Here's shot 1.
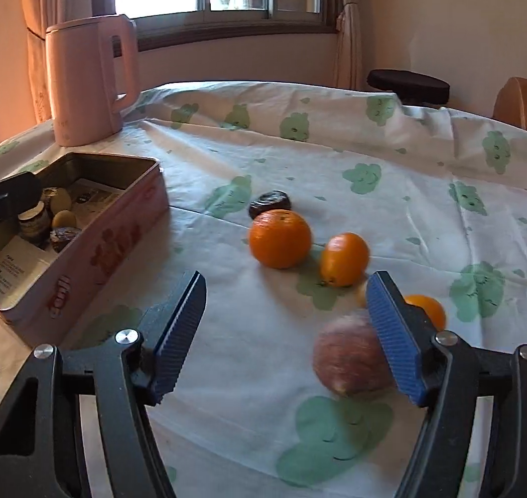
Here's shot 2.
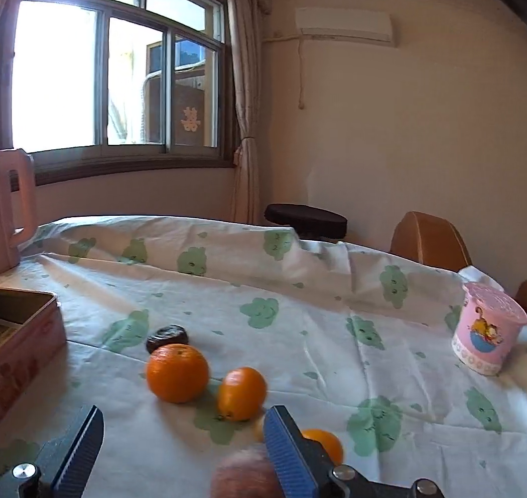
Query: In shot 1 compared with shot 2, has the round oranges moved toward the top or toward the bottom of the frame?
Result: toward the top
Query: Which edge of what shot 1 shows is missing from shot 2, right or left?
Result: left
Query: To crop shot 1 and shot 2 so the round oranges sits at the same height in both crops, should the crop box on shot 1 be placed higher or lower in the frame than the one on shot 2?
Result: higher
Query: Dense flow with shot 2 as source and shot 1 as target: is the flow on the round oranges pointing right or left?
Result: right
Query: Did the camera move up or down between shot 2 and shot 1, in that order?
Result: down
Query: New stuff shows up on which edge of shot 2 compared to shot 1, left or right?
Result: right
